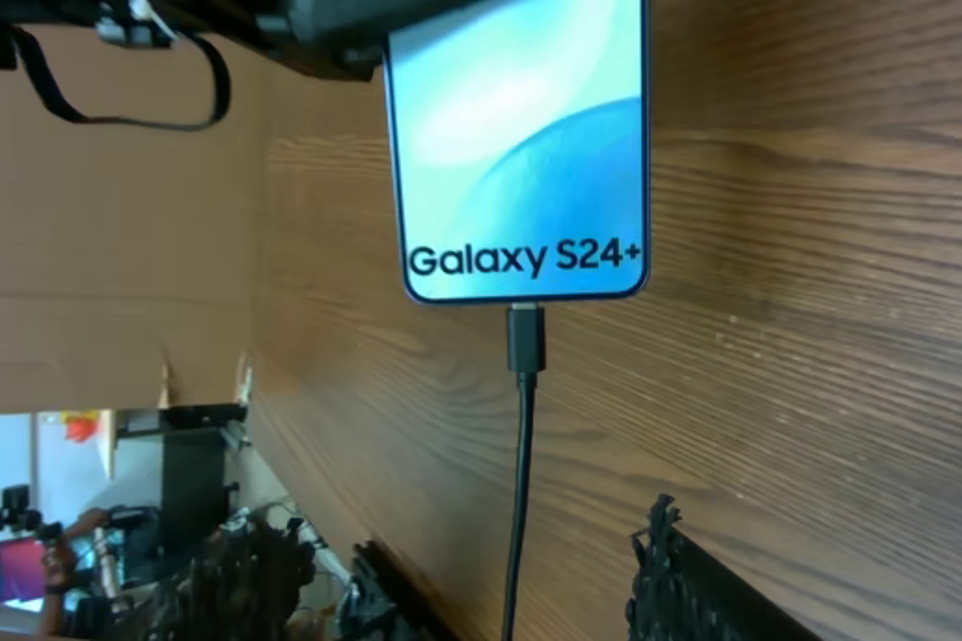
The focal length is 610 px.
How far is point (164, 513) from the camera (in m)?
3.416
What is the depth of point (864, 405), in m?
0.234
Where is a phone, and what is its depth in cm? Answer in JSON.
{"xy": [517, 73], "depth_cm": 16.9}
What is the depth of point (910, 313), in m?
0.221
